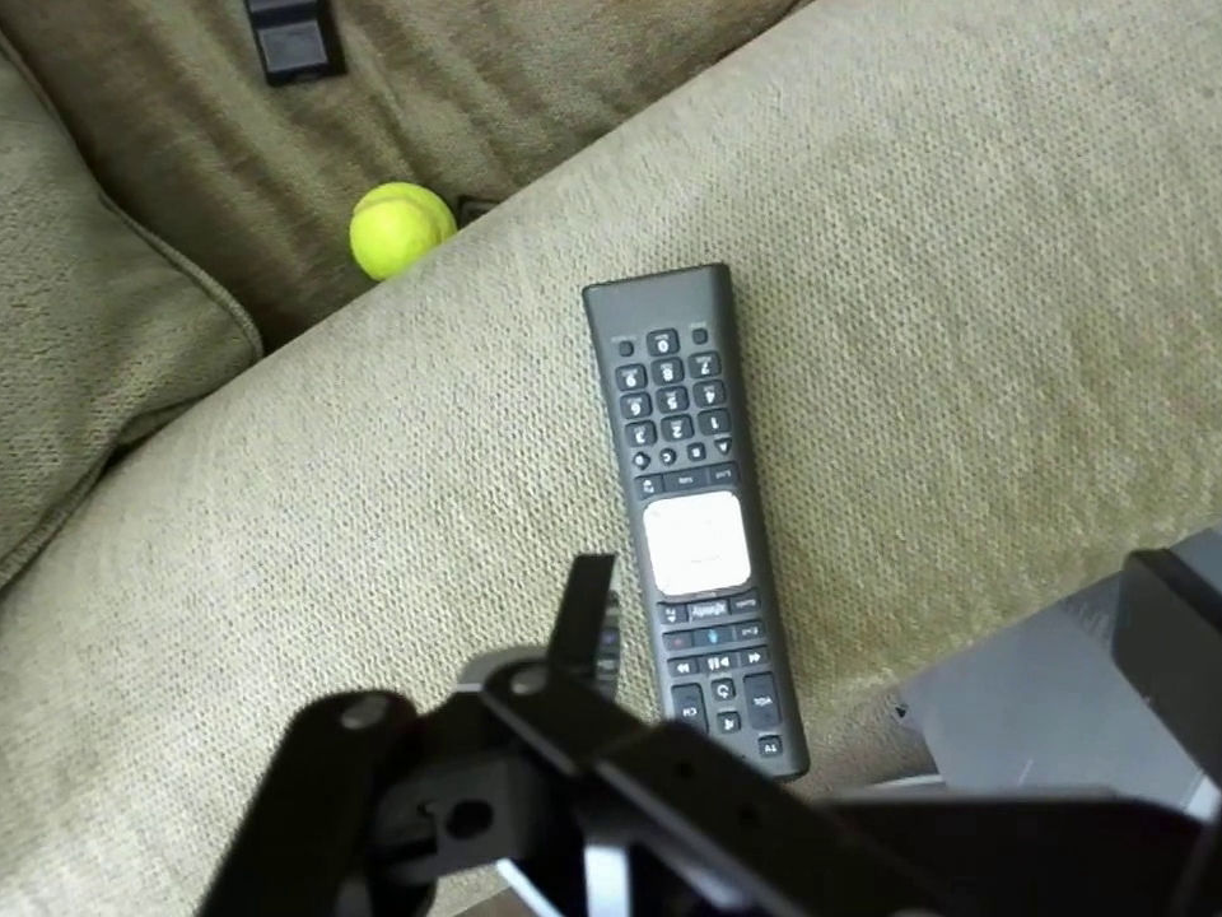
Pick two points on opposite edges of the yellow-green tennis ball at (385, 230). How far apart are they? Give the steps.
Physical span ≈ 5.7 cm
Edges: (353, 253), (436, 196)
Span in the image = √((436 − 353)² + (253 − 196)²) = 101 px
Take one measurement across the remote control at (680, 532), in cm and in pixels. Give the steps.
Physical span ≈ 4.4 cm
Edges: (633, 541), (761, 519)
Span in the image = √((761 − 633)² + (541 − 519)²) = 130 px
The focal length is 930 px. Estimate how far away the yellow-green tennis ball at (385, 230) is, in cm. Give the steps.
Depth = focal length × physical span / span in the image = 930 × 5.7 / 101 = 52.5 cm
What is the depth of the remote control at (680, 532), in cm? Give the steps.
Depth = focal length × physical span / span in the image = 930 × 4.4 / 130 = 31.5 cm
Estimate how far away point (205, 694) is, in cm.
36.4
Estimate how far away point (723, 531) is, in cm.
31.6
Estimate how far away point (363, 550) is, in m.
0.356
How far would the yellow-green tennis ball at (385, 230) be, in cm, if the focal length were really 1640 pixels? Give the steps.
Depth = focal length × physical span / span in the image = 1640 × 5.7 / 101 = 92.6 cm
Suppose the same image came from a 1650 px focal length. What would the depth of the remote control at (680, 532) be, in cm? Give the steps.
Depth = focal length × physical span / span in the image = 1650 × 4.4 / 130 = 55.8 cm
